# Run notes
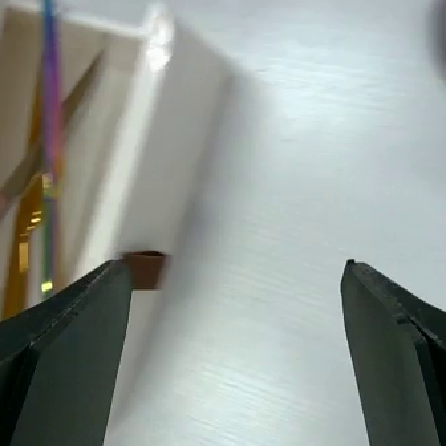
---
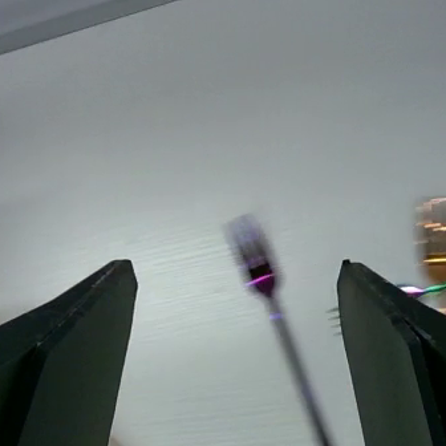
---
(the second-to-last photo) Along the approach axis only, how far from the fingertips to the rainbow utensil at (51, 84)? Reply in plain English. The rainbow utensil at (51, 84) lies ahead of the gripper tips, along the gripper axis, by 147 millimetres.
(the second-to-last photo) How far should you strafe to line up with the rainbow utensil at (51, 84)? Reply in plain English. Compared with the fingertips, the rainbow utensil at (51, 84) sits off to the side by 98 millimetres to the left.
